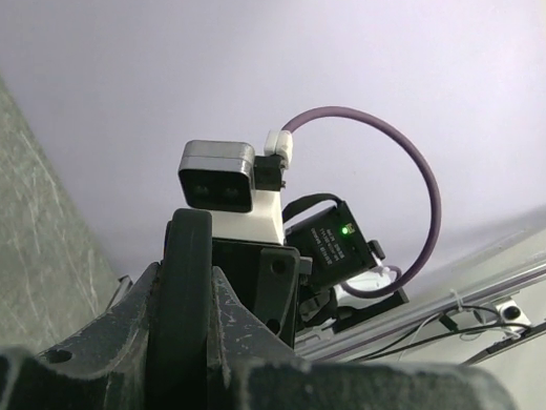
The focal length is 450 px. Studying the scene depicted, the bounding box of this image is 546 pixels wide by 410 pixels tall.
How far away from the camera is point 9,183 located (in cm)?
57.8

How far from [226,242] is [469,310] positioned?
0.735 metres

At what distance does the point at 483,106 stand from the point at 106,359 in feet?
2.892

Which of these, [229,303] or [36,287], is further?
[36,287]

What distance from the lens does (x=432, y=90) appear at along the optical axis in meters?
0.818

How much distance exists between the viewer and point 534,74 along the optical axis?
83.8 centimetres

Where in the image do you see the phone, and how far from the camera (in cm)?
[184,270], 11.2 cm

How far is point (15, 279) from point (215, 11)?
1.669 ft

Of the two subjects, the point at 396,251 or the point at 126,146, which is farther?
the point at 396,251

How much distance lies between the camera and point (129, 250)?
820 mm

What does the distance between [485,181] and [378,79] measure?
11.10 inches

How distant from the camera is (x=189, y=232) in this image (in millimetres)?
123

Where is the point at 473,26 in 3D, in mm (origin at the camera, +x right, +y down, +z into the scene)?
(320, -288, 795)

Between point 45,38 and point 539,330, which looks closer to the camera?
point 45,38

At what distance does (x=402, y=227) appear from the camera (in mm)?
903

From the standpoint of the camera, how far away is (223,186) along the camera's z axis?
26.2 cm

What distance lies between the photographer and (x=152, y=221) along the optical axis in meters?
0.808

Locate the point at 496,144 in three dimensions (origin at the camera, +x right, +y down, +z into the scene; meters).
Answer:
(0.390, -0.106, 0.867)
